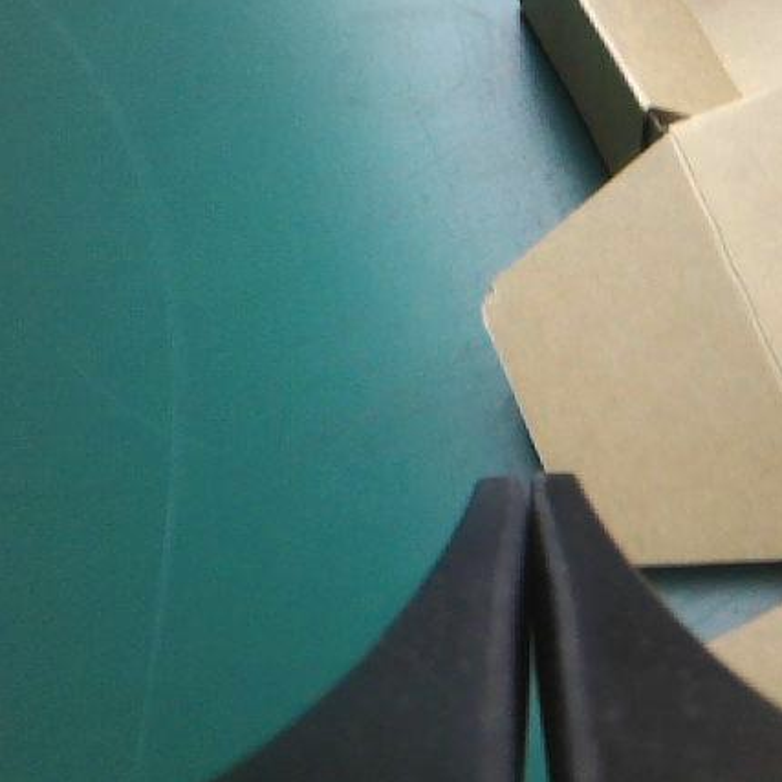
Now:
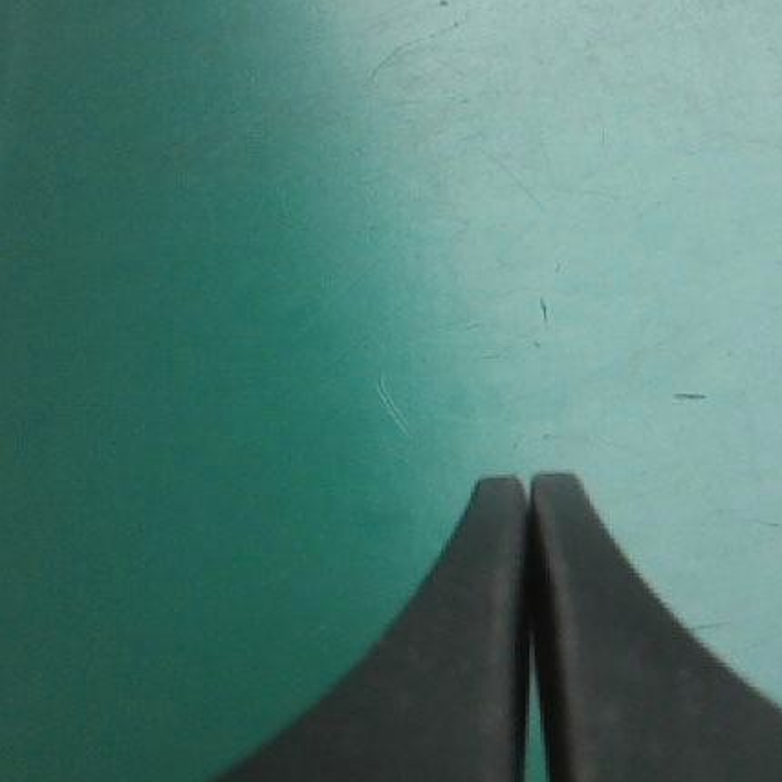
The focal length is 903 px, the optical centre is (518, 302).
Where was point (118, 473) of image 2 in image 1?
hidden
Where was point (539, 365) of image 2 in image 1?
hidden
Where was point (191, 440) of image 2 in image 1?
hidden
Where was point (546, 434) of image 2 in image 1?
hidden
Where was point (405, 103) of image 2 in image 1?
[478, 397]
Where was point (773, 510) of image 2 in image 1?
hidden
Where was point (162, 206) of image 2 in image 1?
[303, 497]
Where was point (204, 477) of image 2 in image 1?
hidden
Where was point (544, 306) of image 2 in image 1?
hidden
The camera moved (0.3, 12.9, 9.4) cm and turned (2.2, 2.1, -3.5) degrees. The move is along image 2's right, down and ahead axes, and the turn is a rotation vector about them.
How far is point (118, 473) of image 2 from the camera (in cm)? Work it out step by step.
In image 1: hidden, so can't triangulate
Depth: about 26.1 cm
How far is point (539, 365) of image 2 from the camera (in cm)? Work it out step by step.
In image 1: hidden, so can't triangulate
Depth: about 26.9 cm
